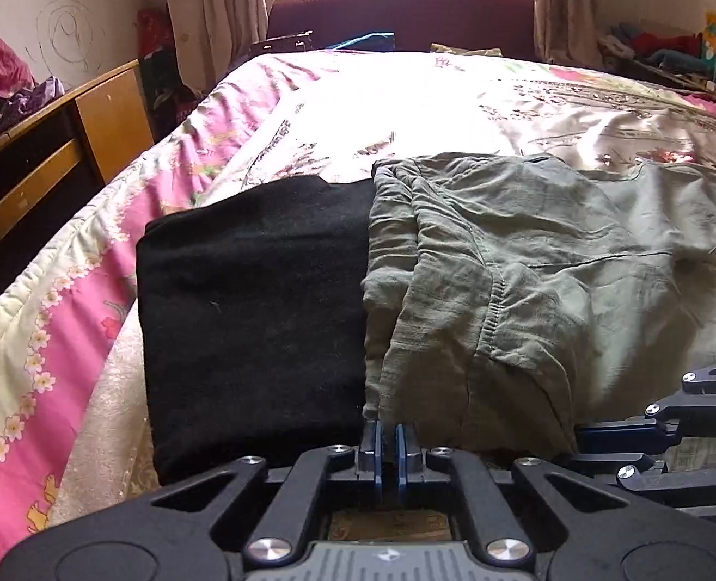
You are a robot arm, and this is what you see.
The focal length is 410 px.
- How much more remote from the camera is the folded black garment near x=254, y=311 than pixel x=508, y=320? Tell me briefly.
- Something like 3.8 centimeters.
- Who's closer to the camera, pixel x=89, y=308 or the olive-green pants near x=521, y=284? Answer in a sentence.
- The olive-green pants near x=521, y=284 are in front.
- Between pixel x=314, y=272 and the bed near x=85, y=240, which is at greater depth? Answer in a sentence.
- I'd go with the bed near x=85, y=240.
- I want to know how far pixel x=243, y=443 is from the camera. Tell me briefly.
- Depth: 14.9 centimeters.
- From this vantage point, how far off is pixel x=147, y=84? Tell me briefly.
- Approximately 175.6 centimeters.
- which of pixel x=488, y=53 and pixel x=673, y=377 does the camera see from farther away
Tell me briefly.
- Farther: pixel x=488, y=53
